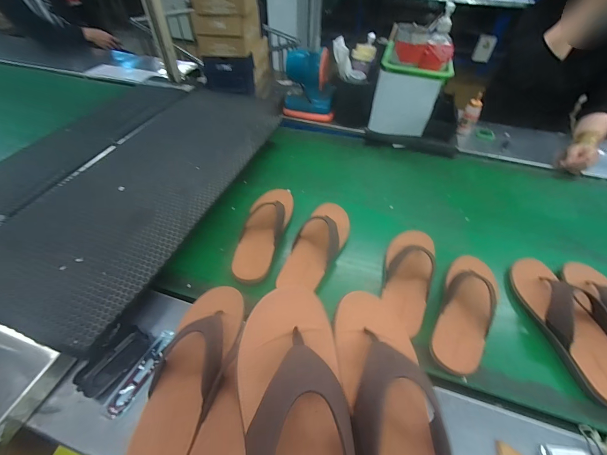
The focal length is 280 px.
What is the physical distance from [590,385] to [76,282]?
0.912 metres

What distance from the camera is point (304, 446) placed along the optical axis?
26.2cm

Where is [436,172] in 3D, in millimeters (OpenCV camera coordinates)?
(404, -167, 854)

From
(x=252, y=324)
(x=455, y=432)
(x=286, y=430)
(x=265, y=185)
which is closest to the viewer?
(x=286, y=430)

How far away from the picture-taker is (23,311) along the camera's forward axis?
0.492m

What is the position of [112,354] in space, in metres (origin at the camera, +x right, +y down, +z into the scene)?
(-0.327, 0.217, 0.480)

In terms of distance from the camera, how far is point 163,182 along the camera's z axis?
70.5cm

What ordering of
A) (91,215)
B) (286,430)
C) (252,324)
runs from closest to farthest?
(286,430)
(252,324)
(91,215)

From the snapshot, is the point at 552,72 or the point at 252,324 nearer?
the point at 252,324

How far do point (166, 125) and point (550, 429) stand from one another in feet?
3.667

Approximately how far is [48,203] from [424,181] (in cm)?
95.9

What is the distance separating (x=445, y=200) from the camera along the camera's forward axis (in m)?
0.784

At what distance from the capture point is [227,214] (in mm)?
765

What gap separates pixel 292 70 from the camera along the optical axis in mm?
1026

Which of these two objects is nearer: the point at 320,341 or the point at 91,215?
the point at 320,341

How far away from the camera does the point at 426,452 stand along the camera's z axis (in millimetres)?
285

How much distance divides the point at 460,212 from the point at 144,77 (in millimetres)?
1300

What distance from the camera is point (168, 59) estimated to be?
1063mm

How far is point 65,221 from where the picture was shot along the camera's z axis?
2.006ft

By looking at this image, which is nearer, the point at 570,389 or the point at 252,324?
the point at 252,324

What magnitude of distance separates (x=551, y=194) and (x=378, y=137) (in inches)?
21.41

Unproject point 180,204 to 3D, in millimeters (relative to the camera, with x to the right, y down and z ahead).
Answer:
(-288, -53, 656)

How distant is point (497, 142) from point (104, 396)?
127.8 centimetres
